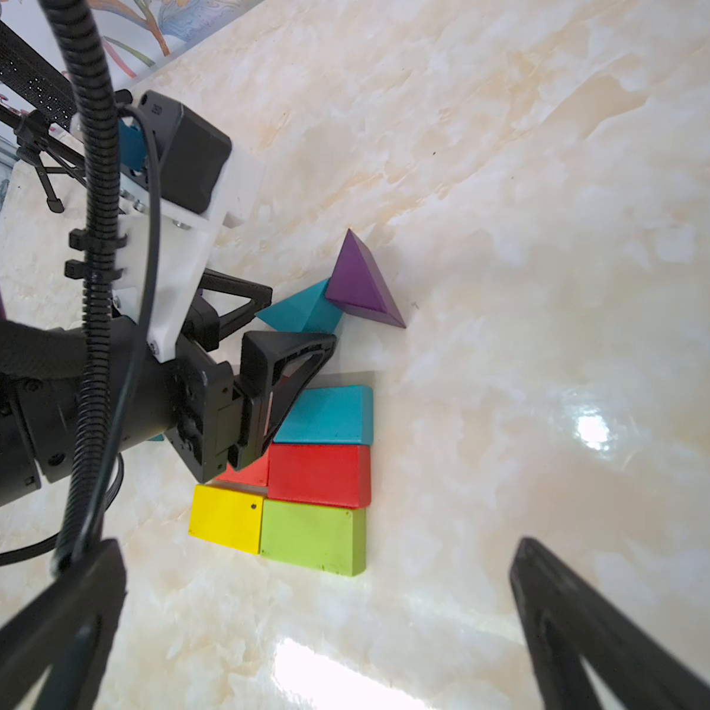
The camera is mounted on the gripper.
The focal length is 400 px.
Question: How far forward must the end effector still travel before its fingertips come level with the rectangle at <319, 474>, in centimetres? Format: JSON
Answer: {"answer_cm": 10.5}

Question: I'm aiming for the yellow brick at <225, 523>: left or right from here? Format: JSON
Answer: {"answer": "left"}

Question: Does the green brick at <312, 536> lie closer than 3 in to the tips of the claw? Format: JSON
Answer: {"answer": false}

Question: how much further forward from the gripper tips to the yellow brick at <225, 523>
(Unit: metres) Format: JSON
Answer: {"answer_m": 0.112}

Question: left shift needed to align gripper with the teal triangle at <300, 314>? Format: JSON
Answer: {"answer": true}

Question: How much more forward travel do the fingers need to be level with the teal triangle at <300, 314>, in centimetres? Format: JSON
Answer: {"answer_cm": 15.7}

